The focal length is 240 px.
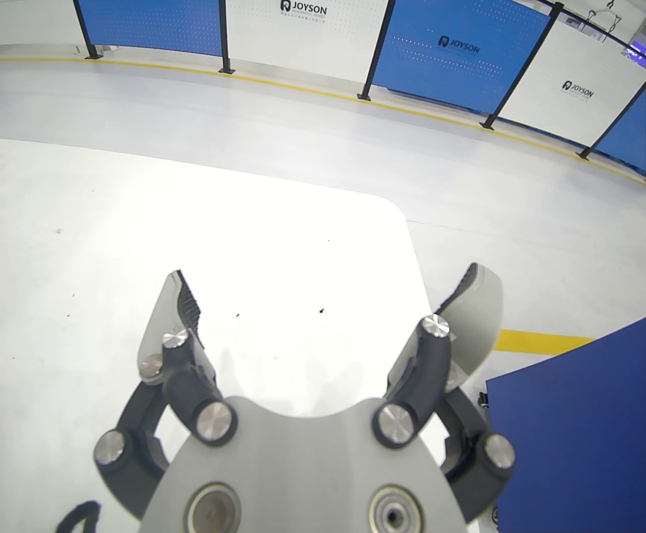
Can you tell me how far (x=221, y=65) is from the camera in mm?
2254

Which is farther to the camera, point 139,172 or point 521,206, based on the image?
point 521,206

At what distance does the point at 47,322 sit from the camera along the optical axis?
222mm

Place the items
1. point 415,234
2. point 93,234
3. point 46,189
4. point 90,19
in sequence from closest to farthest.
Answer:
point 93,234
point 46,189
point 415,234
point 90,19

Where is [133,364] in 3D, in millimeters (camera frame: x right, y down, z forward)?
(-161, 97, 215)

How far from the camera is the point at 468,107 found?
7.786 ft

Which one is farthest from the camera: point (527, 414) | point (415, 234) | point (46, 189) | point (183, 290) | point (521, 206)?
point (521, 206)

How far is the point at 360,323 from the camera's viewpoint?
0.900 ft

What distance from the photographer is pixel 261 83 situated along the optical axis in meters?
2.247

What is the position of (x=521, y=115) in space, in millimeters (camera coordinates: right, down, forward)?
(2246, -1522, 2360)

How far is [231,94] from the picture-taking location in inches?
79.19

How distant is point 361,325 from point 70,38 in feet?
12.127

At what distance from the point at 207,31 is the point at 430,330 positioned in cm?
299.4

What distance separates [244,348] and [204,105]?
7.134 feet

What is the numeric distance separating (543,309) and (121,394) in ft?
5.499

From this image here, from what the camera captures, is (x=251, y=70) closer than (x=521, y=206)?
No

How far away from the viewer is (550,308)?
3.834ft

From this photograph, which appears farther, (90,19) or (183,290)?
(90,19)

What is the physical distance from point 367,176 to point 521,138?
2387 mm

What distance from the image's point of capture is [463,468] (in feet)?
0.205

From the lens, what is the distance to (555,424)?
594mm

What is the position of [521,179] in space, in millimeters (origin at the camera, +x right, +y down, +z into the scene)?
(1801, -673, 1937)

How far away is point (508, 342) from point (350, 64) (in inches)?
99.70
